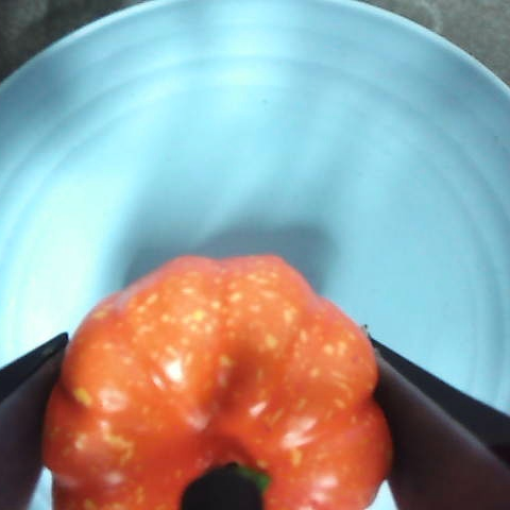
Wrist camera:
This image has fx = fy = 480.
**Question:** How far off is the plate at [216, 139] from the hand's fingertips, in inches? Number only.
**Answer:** 2.5

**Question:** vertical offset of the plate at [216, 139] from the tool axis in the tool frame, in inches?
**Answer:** up by 2.0

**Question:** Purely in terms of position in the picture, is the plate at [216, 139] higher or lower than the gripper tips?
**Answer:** Higher

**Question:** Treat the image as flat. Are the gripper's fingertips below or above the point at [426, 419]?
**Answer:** Above

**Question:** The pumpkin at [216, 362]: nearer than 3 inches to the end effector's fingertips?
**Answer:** Yes

